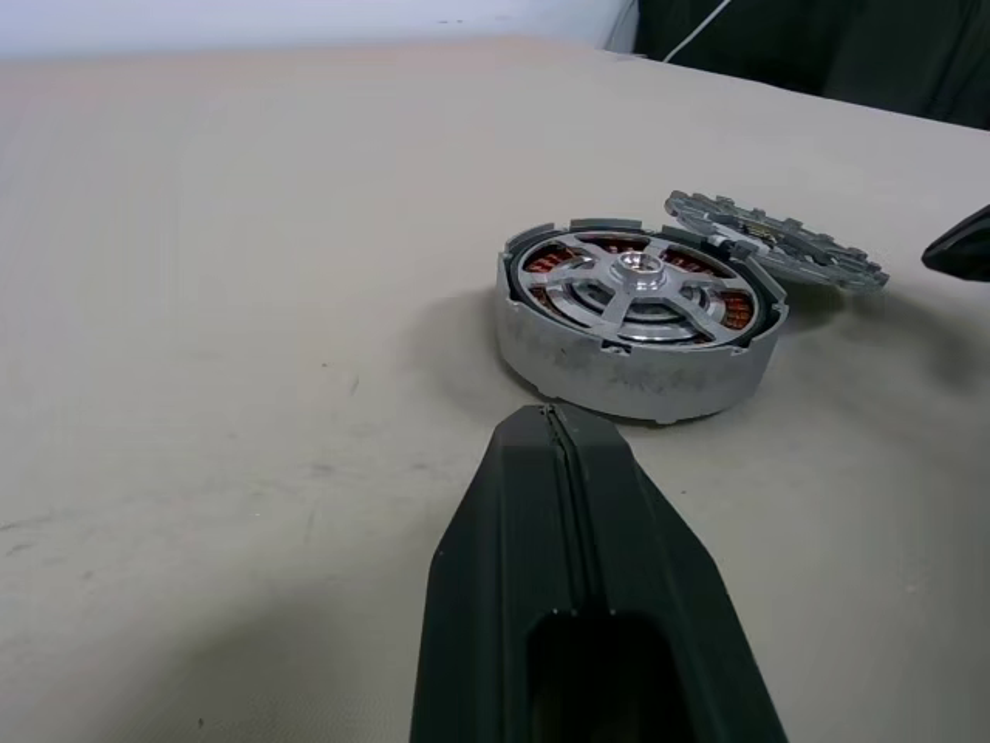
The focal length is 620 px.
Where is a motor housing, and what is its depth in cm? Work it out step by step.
Position in the image: (619, 364)
Edge pixels: (496, 293), (774, 347)
Apparent size = sqrt((774 - 496)**2 + (347 - 293)**2) = 283 px
Physical size ~ 8.2 cm
Depth = focal length * physical size / apparent size = 620 * 8.2 / 283 = 18.0 cm
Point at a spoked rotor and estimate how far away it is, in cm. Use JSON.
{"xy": [638, 291], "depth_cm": 18.8}
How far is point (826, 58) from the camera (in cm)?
83.4
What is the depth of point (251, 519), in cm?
13.9
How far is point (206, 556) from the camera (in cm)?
12.9
